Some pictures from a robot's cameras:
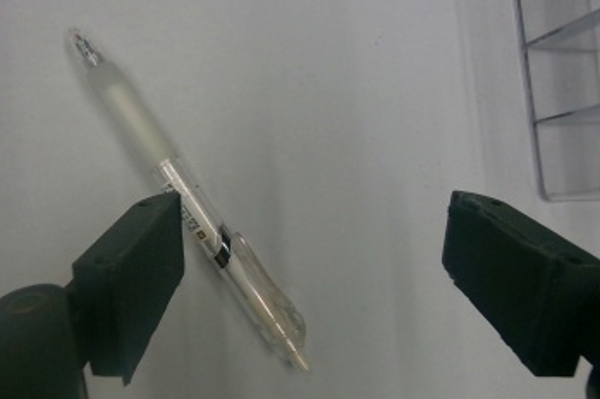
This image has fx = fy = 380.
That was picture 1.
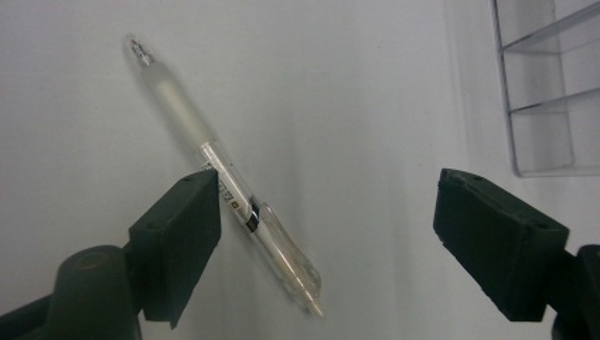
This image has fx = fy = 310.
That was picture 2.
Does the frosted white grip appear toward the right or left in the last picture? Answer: Left
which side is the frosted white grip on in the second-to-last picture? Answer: Left
